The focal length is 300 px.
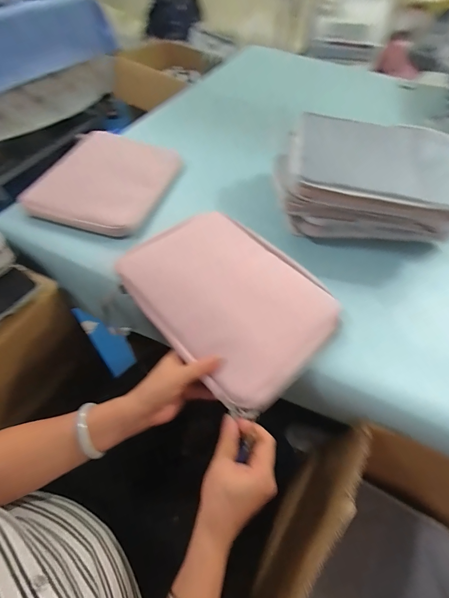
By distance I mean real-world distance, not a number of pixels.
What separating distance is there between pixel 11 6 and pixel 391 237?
1566mm

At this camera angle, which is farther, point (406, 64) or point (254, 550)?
point (406, 64)

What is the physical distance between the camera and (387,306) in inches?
19.49

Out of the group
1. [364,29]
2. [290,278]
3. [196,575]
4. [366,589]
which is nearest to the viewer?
[196,575]

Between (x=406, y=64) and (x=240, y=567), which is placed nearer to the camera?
(x=240, y=567)

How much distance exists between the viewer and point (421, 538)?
0.522 metres

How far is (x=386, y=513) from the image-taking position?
552 millimetres

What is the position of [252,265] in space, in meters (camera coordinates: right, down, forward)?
(0.041, -0.049, 0.440)

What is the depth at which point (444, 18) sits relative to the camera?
151.7cm

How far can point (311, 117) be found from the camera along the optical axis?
0.585 m

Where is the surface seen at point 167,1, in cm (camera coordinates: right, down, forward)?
(-34.7, -181.2, 185.3)

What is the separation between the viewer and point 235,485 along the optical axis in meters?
0.325

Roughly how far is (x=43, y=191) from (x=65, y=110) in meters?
1.387

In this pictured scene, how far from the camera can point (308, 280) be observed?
1.473 feet

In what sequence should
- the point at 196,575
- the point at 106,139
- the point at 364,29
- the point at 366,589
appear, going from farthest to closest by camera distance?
the point at 364,29, the point at 106,139, the point at 366,589, the point at 196,575

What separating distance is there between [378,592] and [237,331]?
1.655 ft

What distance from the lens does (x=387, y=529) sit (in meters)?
0.539

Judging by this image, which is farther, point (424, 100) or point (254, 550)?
point (424, 100)

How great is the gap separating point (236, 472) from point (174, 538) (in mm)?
201

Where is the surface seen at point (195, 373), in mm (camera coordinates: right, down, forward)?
(-36, 93, 372)

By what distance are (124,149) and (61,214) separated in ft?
0.676

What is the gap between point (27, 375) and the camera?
487 millimetres

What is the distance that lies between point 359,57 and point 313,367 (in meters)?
1.967
